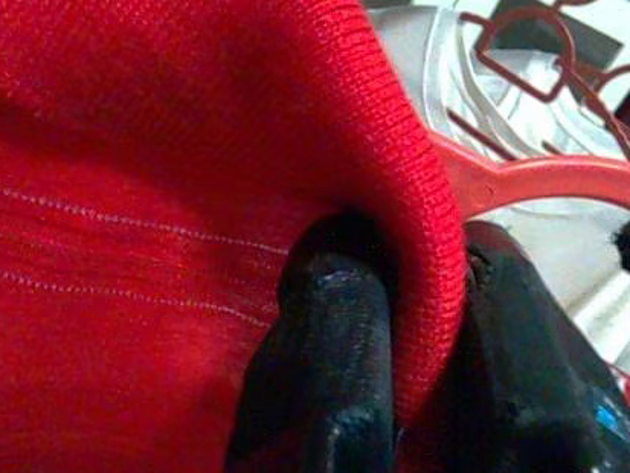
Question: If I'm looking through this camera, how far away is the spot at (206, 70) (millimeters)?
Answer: About 73 millimeters

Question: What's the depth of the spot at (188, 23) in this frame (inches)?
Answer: About 2.7 inches

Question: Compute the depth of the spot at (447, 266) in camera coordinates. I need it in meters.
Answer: About 0.067 meters

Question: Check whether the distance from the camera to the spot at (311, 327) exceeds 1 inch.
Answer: Yes

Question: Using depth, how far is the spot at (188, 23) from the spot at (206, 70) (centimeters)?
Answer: About 0.6 centimeters

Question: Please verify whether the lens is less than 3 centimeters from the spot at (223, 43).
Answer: No

